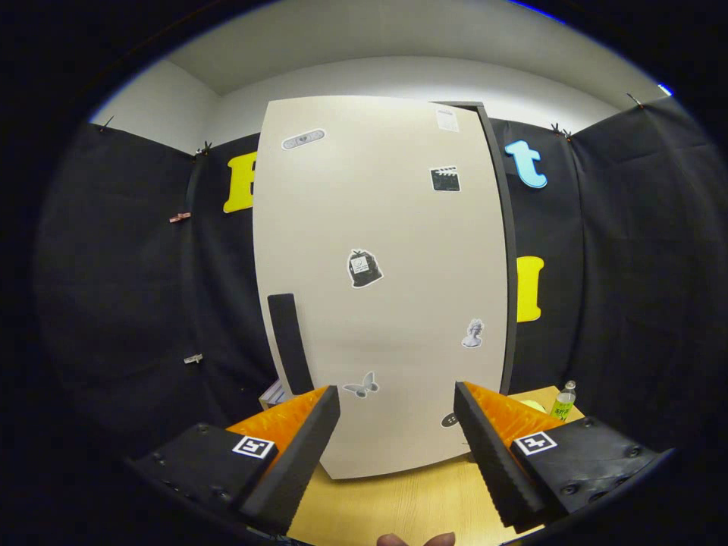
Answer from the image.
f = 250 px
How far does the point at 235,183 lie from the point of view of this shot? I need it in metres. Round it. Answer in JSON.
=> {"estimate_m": 0.87}
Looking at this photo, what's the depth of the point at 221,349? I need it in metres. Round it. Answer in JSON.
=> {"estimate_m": 0.80}
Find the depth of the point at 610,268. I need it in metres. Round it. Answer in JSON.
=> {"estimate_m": 0.56}
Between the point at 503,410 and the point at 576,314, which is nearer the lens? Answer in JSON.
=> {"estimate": "point at 503,410"}
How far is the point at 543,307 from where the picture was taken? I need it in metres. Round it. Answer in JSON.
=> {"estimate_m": 0.74}
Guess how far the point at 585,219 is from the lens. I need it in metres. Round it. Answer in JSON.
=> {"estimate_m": 0.66}
